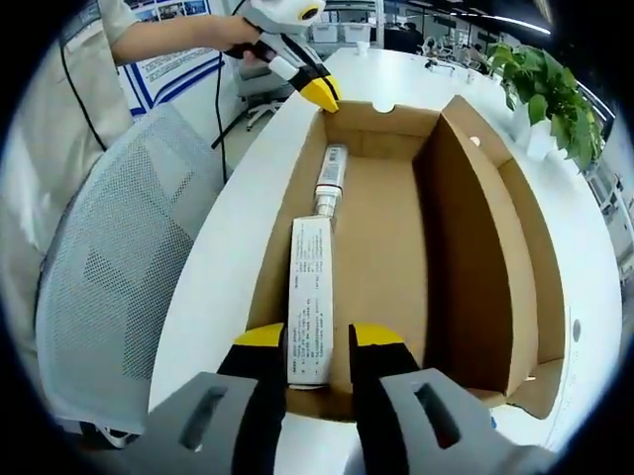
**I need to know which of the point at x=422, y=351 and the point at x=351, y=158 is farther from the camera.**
The point at x=351, y=158

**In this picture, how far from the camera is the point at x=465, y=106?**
17.7cm

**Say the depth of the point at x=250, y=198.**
26.1cm

